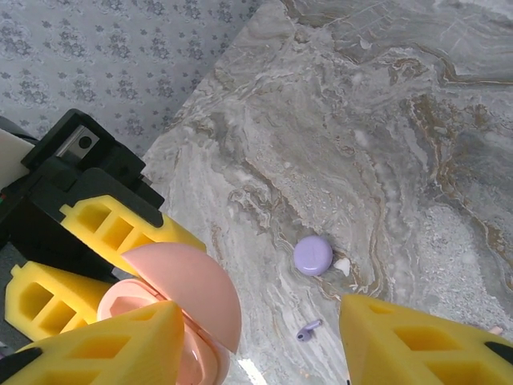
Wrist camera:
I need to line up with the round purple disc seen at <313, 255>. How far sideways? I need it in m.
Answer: Right by 0.064 metres
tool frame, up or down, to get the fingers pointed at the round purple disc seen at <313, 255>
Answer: Down
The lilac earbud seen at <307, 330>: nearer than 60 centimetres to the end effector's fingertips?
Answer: Yes
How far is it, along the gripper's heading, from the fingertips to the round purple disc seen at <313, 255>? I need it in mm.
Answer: 236 millimetres
